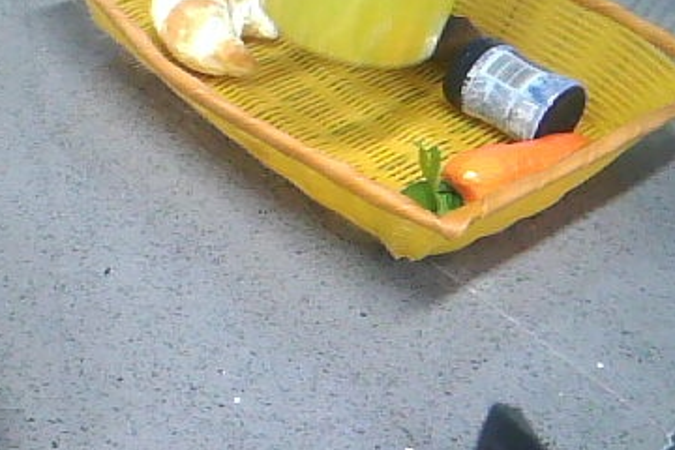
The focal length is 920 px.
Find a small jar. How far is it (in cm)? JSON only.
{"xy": [497, 87], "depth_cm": 57.2}
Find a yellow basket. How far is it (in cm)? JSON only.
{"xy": [338, 128], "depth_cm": 59.3}
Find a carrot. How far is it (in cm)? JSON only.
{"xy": [477, 171], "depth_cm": 49.5}
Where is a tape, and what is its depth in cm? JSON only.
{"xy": [351, 12], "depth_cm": 48.8}
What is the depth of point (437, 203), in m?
0.484
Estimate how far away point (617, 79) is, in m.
0.608
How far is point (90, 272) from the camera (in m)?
0.482
